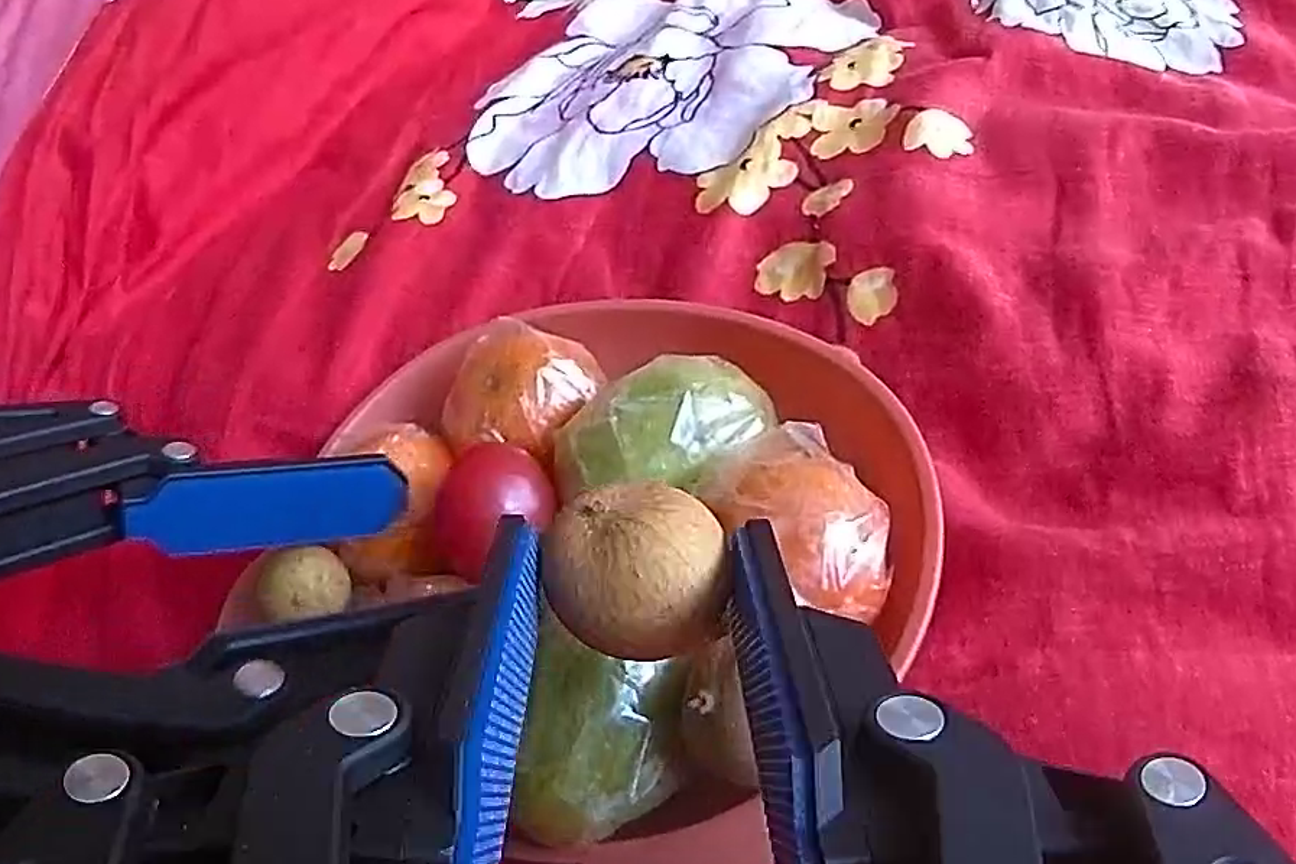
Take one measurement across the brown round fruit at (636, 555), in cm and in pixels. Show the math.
Actual span: about 2.5 cm
Edge pixels: (636, 483), (636, 661)
Span in the image = 661 - 483 = 178 px
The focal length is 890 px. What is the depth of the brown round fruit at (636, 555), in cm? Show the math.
Distance from the camera = focal length * actual span / span in the image = 890 * 2.5 / 178 = 12.5 cm
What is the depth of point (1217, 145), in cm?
19.9
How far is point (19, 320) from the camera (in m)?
0.34
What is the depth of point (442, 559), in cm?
18.4
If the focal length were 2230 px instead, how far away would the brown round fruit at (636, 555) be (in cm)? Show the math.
Distance from the camera = focal length * actual span / span in the image = 2230 * 2.5 / 178 = 31.3 cm
